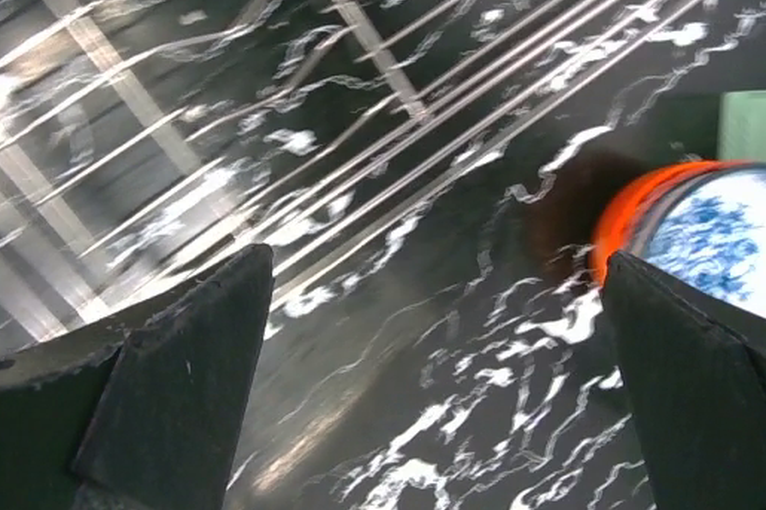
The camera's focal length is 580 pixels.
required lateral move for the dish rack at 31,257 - Left.
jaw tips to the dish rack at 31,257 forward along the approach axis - 8.2 cm.
